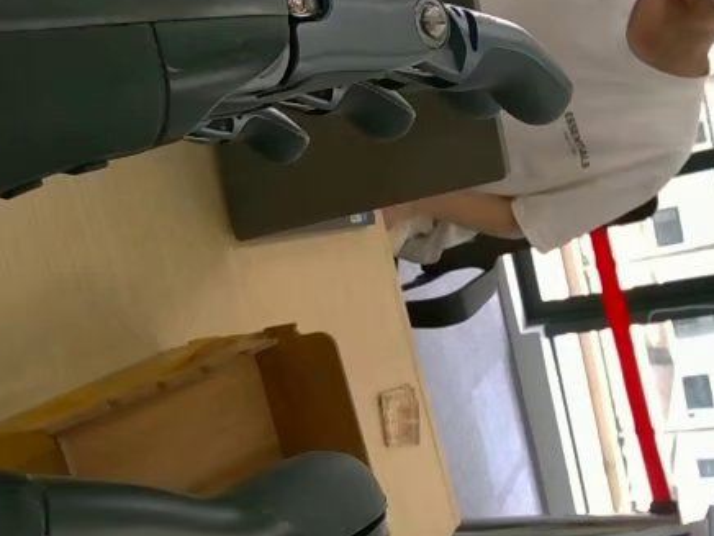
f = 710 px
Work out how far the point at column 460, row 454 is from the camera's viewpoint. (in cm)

About 217.4 centimetres.

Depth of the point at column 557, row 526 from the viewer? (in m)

Maybe 1.485 metres.

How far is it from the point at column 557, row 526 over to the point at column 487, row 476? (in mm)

About 854 millimetres, straight-line.

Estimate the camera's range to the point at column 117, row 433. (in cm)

Looks like 38.8 centimetres.

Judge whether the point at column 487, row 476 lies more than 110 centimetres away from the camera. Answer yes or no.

Yes.

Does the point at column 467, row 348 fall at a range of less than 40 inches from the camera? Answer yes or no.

No.

